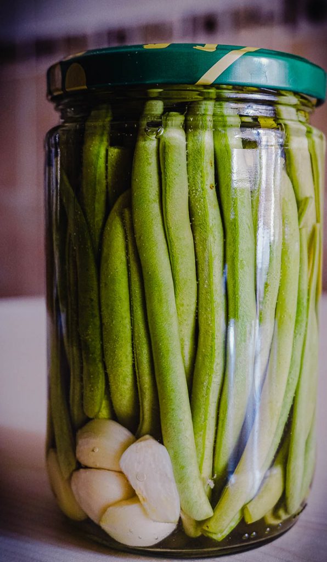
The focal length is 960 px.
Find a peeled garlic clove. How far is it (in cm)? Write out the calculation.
Pixel: (152, 478)
Edges: (137, 440), (170, 522)
Span in pixels = √((170 − 137)² + (522 − 440)²) = 88 px
True span ≈ 2.6 cm
Depth = focal length × true span ÷ span in pixels = 960 × 2.6 ÷ 88 = 28.4 cm
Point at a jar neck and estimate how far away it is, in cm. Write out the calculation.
Pixel: (185, 95)
Edges: (54, 102), (315, 100)
Span in pixels = √((315 − 54)² + (102 − 100)²) = 261 px
True span ≈ 7.8 cm
Depth = focal length × true span ÷ span in pixels = 960 × 7.8 ÷ 261 = 28.7 cm
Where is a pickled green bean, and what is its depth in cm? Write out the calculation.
Pixel: (163, 319)
Edges: (146, 106), (191, 516)
Span in pixels = √((191 − 146)² + (516 − 106)²) = 412 px
True span ≈ 12.2 cm
Depth = focal length × true span ÷ span in pixels = 960 × 12.2 ÷ 412 = 28.4 cm
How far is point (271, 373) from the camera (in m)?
0.30
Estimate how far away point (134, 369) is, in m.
0.29
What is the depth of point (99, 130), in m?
0.29
